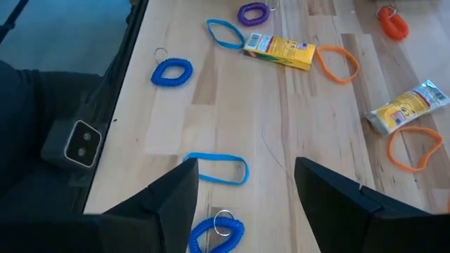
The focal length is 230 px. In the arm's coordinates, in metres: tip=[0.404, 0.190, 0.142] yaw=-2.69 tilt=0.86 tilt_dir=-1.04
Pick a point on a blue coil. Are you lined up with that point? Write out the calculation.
Blue coil: at (163, 81)
Going straight down, the gripper lands at: (254, 211)
Gap right in the image ≈ -0.114 m
Gap up in the image ≈ 0.164 m
Image right, in the arm's axes = (cos(yaw), sin(yaw)) = (cos(-2.69), sin(-2.69)) = (-0.900, -0.436)
Image up, in the arm's axes = (-sin(yaw), cos(yaw)) = (0.436, -0.900)
Move = gap right · image right + gap up · image up = -0.114 · (-0.900, -0.436) + 0.164 · (0.436, -0.900) = (0.174, -0.098) m
Goal = tip + move = (0.404, 0.190) + (0.174, -0.098) = (0.578, 0.092) m
Distance to move = √(0.174² + (-0.098)²) = 0.200 m
Lined up (within 0.02 m)? 0.200 ≥ 0.02, so no
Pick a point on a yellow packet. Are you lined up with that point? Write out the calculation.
Yellow packet: at (420, 100)
Going straight down, the gripper lands at: (254, 211)
Gap right in the image ≈ 0.202 m
Gap up in the image ≈ 0.119 m
Image right, in the arm's axes = (cos(yaw), sin(yaw)) = (cos(-2.69), sin(-2.69)) = (-0.900, -0.436)
Image up, in the arm's axes = (-sin(yaw), cos(yaw)) = (0.436, -0.900)
Move = gap right · image right + gap up · image up = 0.202 · (-0.900, -0.436) + 0.119 · (0.436, -0.900) = (-0.130, -0.195) m
Goal = tip + move = (0.404, 0.190) + (-0.130, -0.195) = (0.274, -0.005) m
Distance to move = √((-0.130)² + (-0.195)²) = 0.234 m
Lined up (within 0.02 m)? 0.234 ≥ 0.02, so no
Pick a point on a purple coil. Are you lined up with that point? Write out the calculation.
Purple coil: at (261, 20)
Going straight down, the gripper lands at: (254, 211)
Gap right in the image ≈ 0.027 m
Gap up in the image ≈ 0.282 m
Image right, in the arm's axes = (cos(yaw), sin(yaw)) = (cos(-2.69), sin(-2.69)) = (-0.900, -0.436)
Image up, in the arm's axes = (-sin(yaw), cos(yaw)) = (0.436, -0.900)
Move = gap right · image right + gap up · image up = 0.027 · (-0.900, -0.436) + 0.282 · (0.436, -0.900) = (0.099, -0.266) m
Goal = tip + move = (0.404, 0.190) + (0.099, -0.266) = (0.503, -0.076) m
Distance to move = √(0.099² + (-0.266)²) = 0.284 m
Lined up (within 0.02 m)? 0.284 ≥ 0.02, so no
